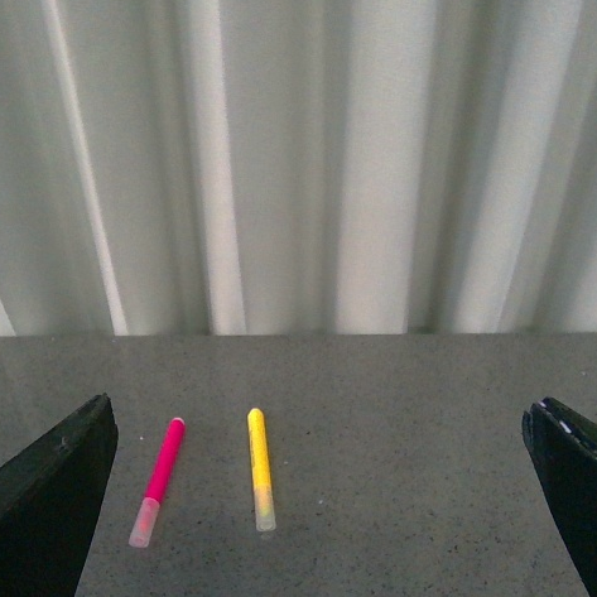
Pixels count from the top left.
**Question:** If a laser pointer's dot moved from the yellow marker @ 261,473 to the pink pen @ 147,518 on a screen displaying this picture, would it travel right or left?
**Answer:** left

**Question:** If I want a cropped picture showing the yellow marker @ 261,473 without the pink pen @ 147,518, should I cut from the right or left side?
**Answer:** left

